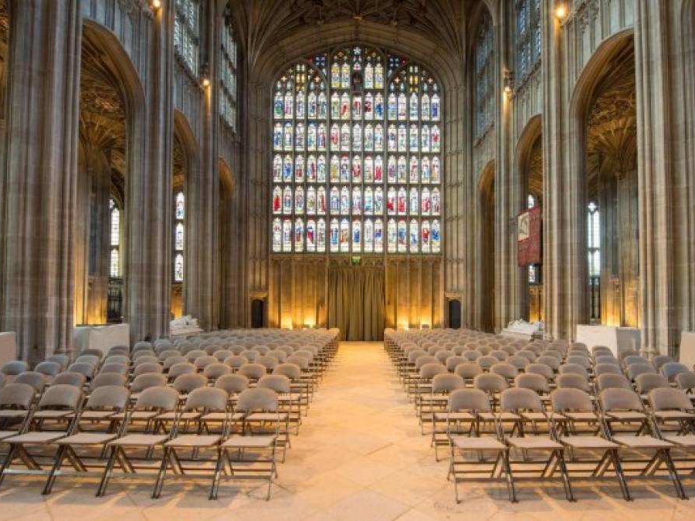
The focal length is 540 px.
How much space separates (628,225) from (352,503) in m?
33.0

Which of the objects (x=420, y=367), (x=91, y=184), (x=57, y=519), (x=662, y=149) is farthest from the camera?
(x=91, y=184)

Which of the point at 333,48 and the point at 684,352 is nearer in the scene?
the point at 684,352

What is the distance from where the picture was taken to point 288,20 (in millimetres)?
35944

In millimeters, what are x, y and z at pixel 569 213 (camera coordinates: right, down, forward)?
(7785, -1651, 18968)

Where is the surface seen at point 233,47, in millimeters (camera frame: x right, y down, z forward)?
(-6902, -12926, 33149)

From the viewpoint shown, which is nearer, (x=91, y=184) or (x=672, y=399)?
(x=672, y=399)

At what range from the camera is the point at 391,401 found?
11.6 m

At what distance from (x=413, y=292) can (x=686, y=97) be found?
24.7 m

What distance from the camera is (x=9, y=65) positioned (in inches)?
480

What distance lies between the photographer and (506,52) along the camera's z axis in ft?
88.4

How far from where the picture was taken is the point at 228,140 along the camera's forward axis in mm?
31837

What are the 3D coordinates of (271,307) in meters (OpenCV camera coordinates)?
(-5.05, 3.13, 36.28)

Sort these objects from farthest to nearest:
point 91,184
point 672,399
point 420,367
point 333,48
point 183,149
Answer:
point 333,48 > point 91,184 > point 183,149 > point 420,367 > point 672,399

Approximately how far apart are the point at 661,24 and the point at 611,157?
2237 centimetres

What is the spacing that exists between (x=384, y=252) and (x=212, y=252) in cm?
1365

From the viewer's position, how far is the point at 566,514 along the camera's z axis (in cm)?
520

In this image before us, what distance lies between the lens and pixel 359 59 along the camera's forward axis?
3827 centimetres

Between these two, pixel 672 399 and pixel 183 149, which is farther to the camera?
pixel 183 149

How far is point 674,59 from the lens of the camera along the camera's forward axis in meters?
13.2

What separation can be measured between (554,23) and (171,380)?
60.2 feet

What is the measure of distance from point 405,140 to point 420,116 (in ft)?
6.58

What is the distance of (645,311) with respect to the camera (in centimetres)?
1342
